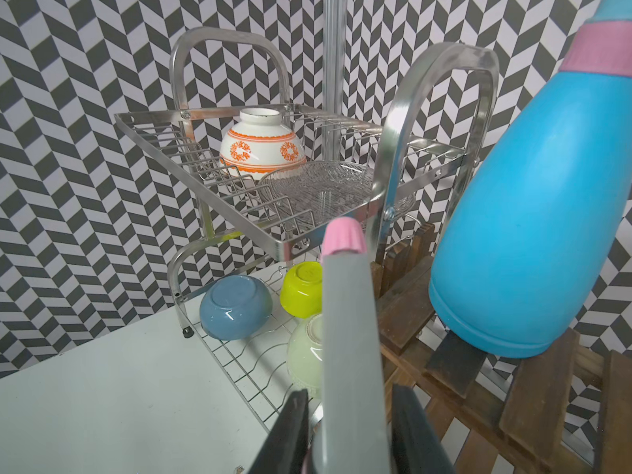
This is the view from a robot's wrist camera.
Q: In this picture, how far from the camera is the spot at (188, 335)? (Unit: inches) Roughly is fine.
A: 19
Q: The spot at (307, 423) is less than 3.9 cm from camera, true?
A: nope
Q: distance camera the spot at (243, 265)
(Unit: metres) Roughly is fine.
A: 0.61
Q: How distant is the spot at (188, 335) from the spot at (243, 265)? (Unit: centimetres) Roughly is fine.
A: 18
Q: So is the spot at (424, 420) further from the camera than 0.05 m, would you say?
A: yep
